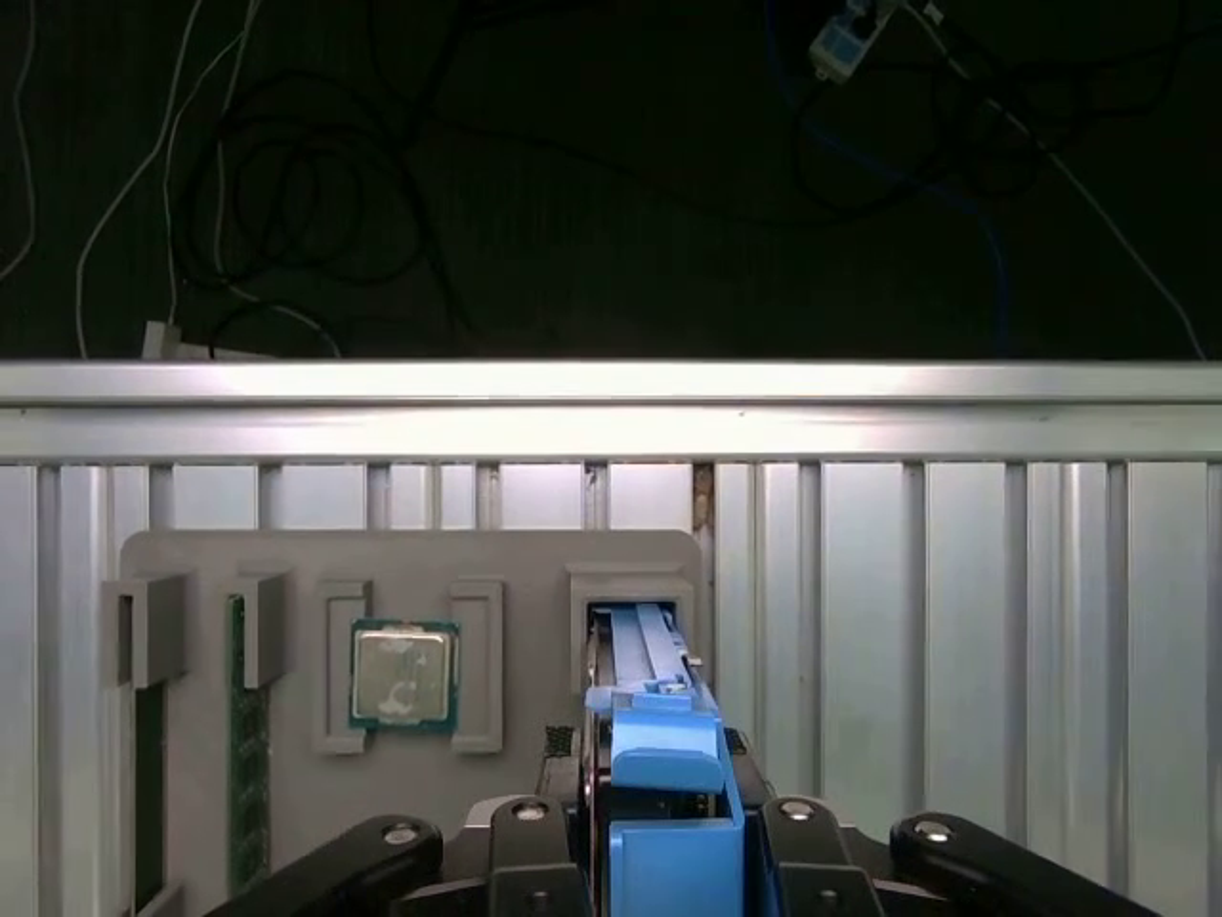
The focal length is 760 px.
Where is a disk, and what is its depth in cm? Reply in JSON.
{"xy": [653, 755], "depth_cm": 11.9}
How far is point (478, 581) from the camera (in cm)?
26.1
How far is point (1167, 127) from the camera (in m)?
1.142
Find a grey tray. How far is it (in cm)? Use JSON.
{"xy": [518, 575], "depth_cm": 26.9}
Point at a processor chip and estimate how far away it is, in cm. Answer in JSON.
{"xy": [403, 677], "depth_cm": 25.6}
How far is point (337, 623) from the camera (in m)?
0.259
